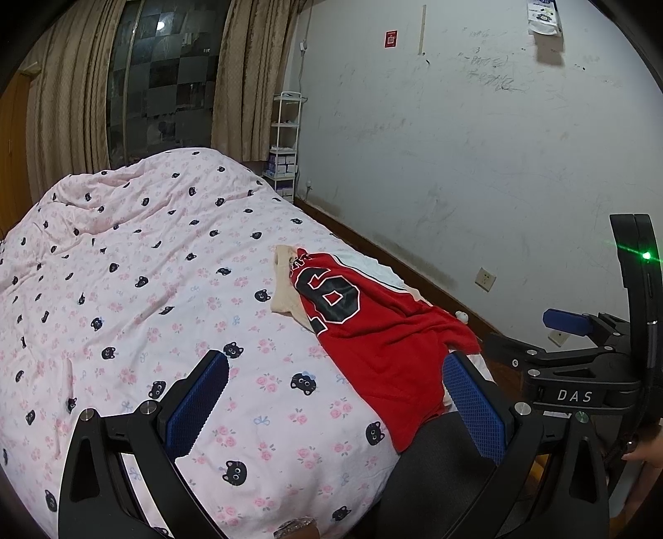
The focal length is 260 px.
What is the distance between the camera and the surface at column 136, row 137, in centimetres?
Around 131.9 centimetres
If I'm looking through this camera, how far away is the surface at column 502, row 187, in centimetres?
Around 84.8 centimetres
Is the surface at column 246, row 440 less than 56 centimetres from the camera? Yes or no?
Yes
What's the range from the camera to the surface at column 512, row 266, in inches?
Around 35.8 inches
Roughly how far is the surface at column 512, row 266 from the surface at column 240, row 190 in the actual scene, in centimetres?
Around 113.9 centimetres
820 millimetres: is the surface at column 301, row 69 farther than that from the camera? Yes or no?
Yes
